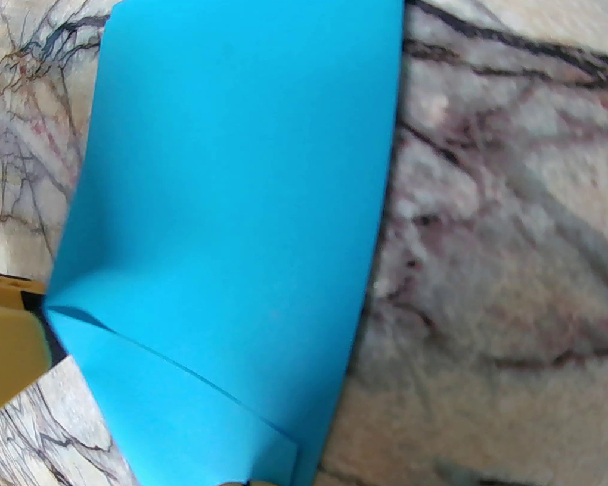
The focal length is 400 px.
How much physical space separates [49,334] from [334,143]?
0.346 feet

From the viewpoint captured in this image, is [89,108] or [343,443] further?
[89,108]

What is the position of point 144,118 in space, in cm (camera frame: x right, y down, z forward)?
(-4.1, -3.3, 9.5)

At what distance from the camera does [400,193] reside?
0.219 feet

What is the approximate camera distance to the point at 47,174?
0.428 ft

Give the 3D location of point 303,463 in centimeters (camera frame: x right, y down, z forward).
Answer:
(0.1, 4.9, 7.9)

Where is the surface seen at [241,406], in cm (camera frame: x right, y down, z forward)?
(-1.4, 3.8, 8.6)

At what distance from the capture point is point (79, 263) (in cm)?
11.2

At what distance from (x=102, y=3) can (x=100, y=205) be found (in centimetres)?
7.6

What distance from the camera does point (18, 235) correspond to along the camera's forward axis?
152 mm

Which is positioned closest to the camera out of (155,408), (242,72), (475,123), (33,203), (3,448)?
(475,123)

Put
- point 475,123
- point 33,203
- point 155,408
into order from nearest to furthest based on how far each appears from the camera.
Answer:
point 475,123
point 155,408
point 33,203

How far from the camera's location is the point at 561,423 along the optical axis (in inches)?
2.07

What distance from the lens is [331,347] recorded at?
75mm

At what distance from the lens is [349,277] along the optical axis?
2.84 inches

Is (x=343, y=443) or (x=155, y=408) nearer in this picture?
(x=343, y=443)

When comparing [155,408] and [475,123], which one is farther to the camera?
[155,408]

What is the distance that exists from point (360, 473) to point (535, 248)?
2.21 inches

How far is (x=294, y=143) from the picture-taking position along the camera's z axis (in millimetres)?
75

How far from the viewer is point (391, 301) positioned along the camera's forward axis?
0.07 meters

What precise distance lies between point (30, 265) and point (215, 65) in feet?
0.42

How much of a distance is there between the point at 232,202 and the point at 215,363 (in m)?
0.04

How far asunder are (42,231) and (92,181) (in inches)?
1.97
